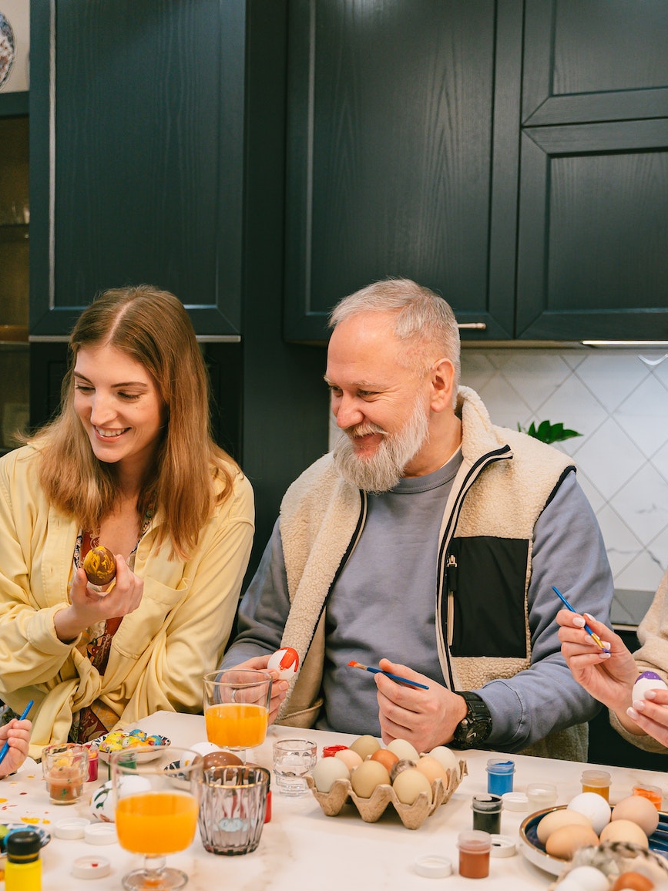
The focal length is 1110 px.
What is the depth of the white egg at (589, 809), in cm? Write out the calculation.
Edge pixels: (576, 795), (608, 822)
Actual span ≈ 4.9 cm
Apparent span = √((608 − 576)² + (822 − 795)²) = 42 px
Distance = focal length × actual span ÷ apparent span = 1110 × 4.9 ÷ 42 = 129.5 cm
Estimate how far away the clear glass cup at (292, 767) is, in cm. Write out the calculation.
Edge pixels: (294, 738), (294, 796)
Actual span ≈ 8.2 cm
Apparent span = 796 − 738 = 58 px
Distance = focal length × actual span ÷ apparent span = 1110 × 8.2 ÷ 58 = 156.9 cm
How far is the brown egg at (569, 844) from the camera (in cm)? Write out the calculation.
Edge pixels: (547, 853), (592, 829)
Actual span ≈ 5.6 cm
Apparent span = √((592 − 547)² + (853 − 829)²) = 51 px
Distance = focal length × actual span ÷ apparent span = 1110 × 5.6 ÷ 51 = 121.9 cm
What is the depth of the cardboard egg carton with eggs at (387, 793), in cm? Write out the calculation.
Edge pixels: (311, 792), (465, 774)
Actual span ≈ 19.5 cm
Apparent span = √((465 − 311)² + (792 − 774)²) = 155 px
Distance = focal length × actual span ÷ apparent span = 1110 × 19.5 ÷ 155 = 139.6 cm
